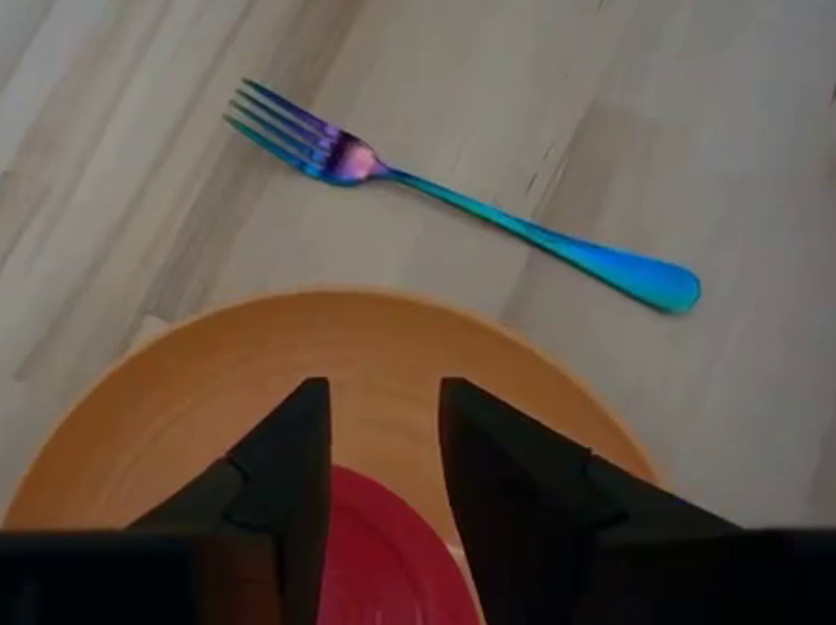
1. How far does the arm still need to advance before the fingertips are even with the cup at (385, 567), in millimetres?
82 mm
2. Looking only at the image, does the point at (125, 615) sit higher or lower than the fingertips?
lower
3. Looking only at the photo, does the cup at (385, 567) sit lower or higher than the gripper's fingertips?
lower
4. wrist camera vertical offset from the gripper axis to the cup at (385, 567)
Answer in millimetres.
down by 111 mm
